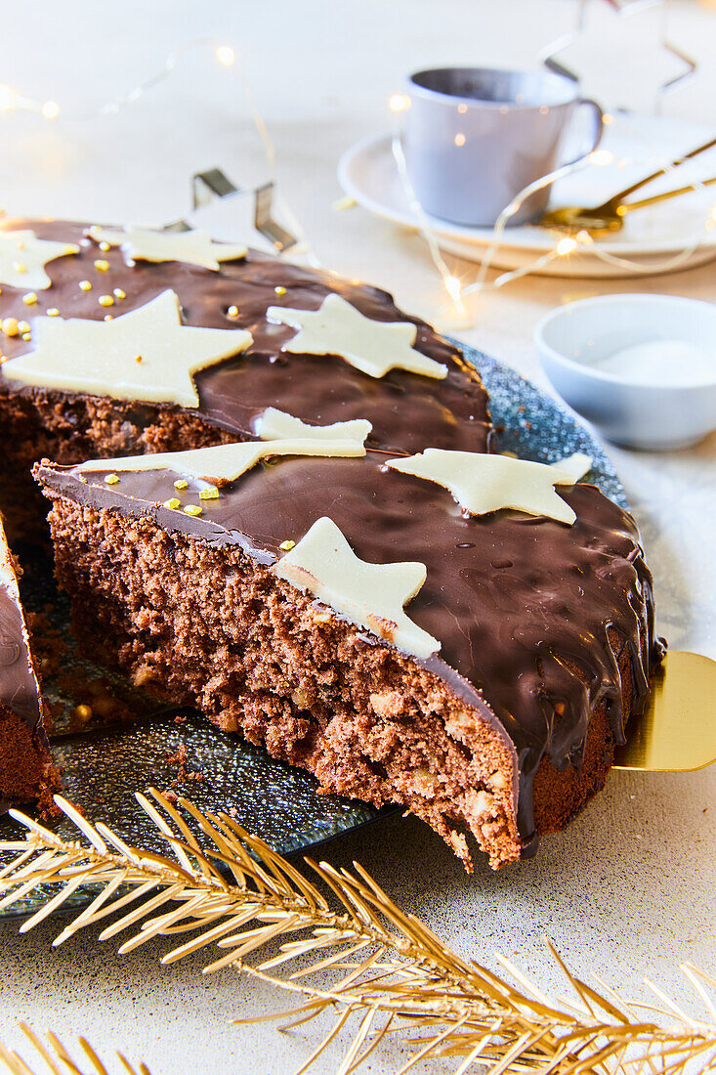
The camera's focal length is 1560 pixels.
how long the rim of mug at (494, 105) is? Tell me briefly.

Probably 0.073 m.

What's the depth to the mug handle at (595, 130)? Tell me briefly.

Estimated at 0.684 m.

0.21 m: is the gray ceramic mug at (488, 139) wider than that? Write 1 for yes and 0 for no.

0

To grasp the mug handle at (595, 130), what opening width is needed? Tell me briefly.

0.016 m

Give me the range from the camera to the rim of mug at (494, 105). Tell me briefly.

Looks like 0.659 m.

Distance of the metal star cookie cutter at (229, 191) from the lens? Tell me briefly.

Close to 0.686 m.

